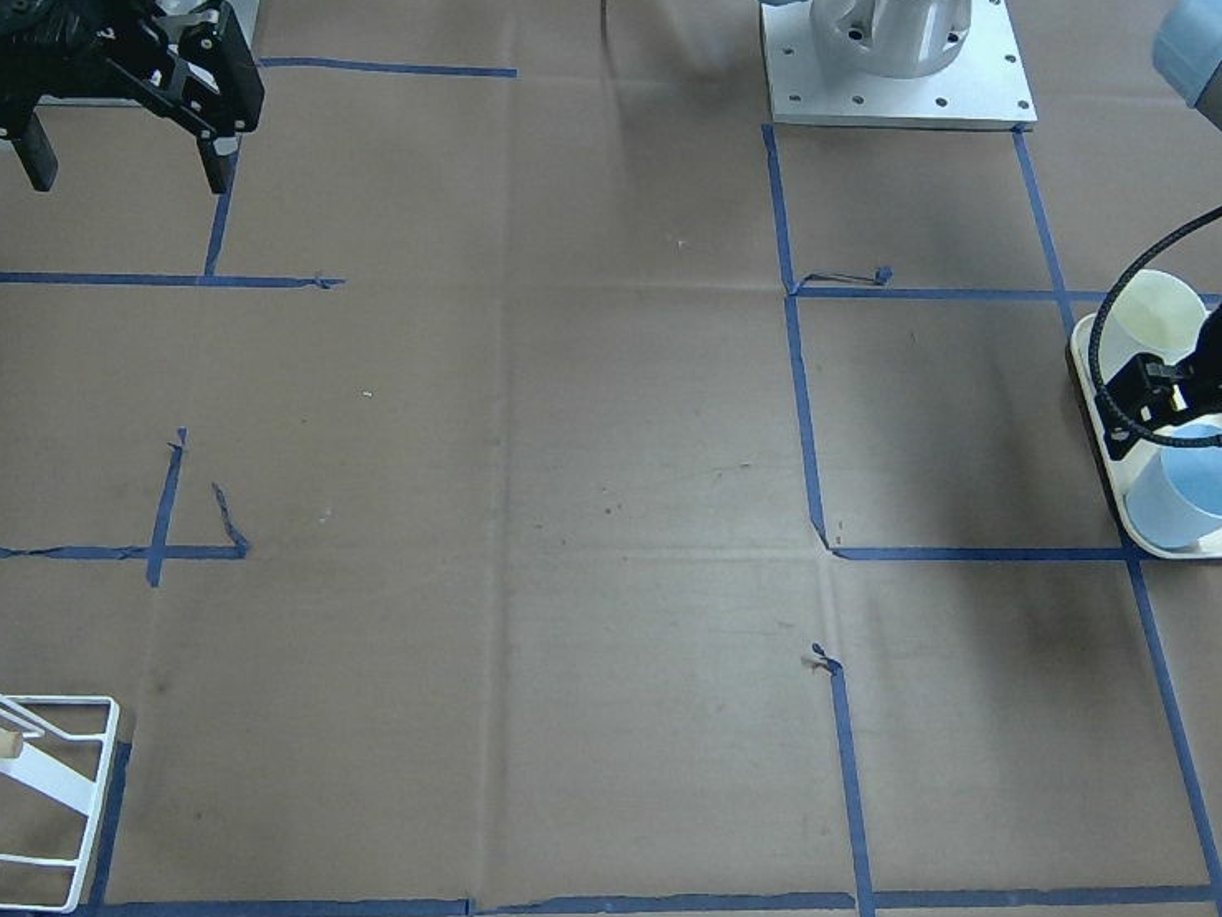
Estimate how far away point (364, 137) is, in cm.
104.4
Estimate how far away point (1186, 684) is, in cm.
83.1
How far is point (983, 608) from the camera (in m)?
0.851
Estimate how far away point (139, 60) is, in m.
0.538
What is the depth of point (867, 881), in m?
0.751
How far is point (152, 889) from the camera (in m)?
0.729
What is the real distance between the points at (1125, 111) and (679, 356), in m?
0.524
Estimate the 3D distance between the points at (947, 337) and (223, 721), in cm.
63.8
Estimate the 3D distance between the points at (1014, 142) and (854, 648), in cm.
53.2
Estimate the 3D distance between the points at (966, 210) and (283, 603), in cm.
67.6
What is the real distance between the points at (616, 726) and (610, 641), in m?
0.060
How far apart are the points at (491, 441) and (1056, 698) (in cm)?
45.5
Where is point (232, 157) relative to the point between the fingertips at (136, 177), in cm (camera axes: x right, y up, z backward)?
5.7, 0.7, 2.0
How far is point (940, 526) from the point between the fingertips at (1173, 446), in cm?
17.2
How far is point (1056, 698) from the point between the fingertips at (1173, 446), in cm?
19.8
